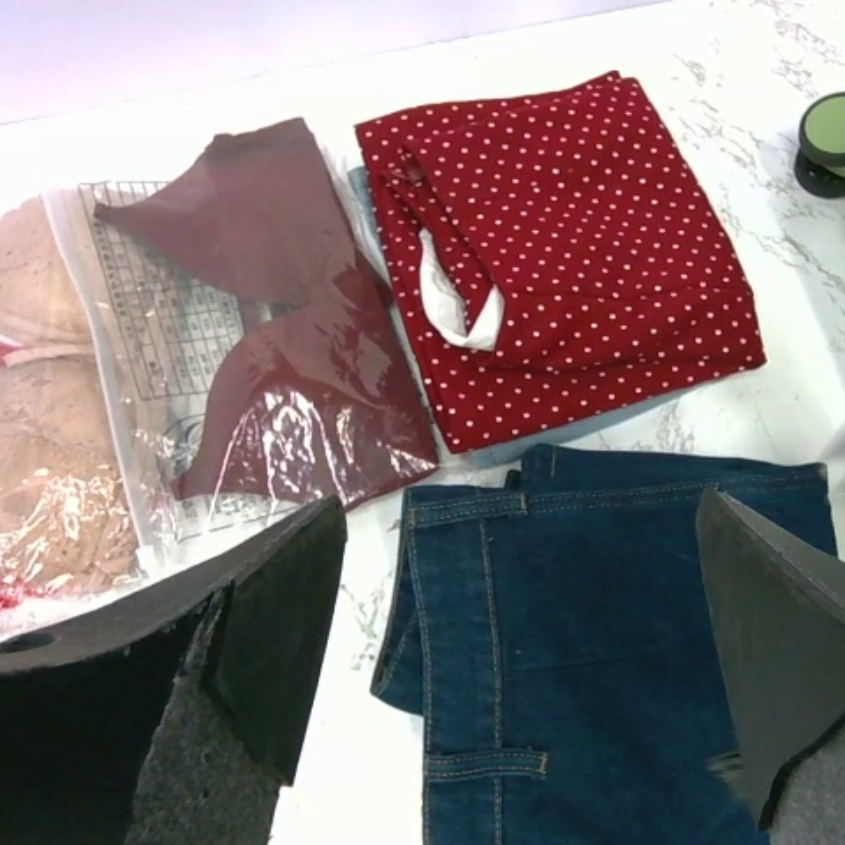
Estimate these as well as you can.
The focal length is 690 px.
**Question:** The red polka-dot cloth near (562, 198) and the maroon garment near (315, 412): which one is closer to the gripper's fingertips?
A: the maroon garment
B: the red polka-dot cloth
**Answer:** A

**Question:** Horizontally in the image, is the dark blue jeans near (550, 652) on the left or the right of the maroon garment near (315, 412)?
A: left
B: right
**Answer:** B

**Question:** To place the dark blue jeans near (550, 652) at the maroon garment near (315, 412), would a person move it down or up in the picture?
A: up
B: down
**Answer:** A

